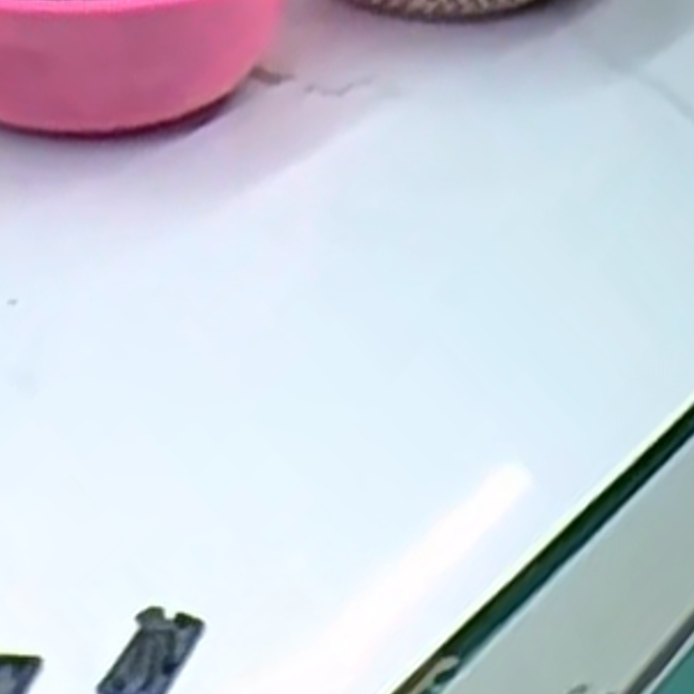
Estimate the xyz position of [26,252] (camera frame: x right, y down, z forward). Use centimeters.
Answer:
(-11.5, -3.4, 61.3)

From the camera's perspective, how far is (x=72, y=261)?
24.19 inches

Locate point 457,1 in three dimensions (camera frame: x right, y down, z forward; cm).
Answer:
(5.0, -15.5, 76.7)

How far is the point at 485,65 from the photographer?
75.9 centimetres

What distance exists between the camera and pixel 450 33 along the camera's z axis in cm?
77.2

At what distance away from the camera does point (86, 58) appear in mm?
629

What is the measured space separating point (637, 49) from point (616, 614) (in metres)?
0.364

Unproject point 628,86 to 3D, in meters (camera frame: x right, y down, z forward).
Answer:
(0.124, -0.115, 0.753)

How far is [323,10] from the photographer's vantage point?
30.87 inches

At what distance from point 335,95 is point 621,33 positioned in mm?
148

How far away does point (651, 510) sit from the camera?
521mm

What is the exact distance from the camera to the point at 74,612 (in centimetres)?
46.4

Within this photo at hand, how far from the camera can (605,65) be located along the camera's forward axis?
2.499 feet

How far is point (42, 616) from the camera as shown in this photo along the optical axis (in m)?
0.461
